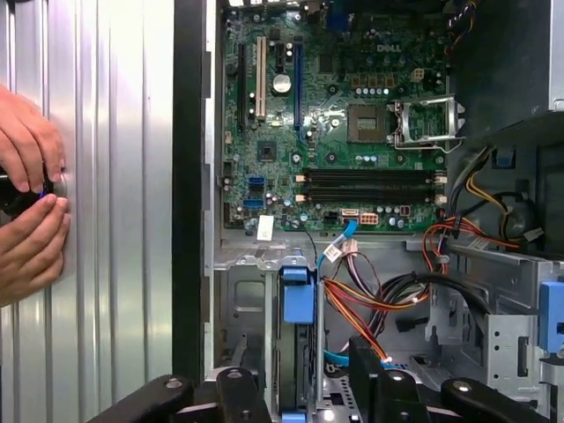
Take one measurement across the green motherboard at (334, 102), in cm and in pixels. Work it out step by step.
Real size ≈ 22.0 cm
Endpoints: (332, 230), (336, 31)
Size in the image = √((336 - 332)² + (230 - 31)²) = 199 px
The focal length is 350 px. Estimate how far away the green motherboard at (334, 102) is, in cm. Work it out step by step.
Depth = focal length × real size / size in the image = 350 × 22.0 / 199 = 38.7 cm
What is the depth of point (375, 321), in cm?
33.9
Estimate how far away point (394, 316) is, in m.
0.404
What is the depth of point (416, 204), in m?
0.385
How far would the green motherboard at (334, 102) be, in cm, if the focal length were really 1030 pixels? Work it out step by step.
Depth = focal length × real size / size in the image = 1030 × 22.0 / 199 = 113.9 cm
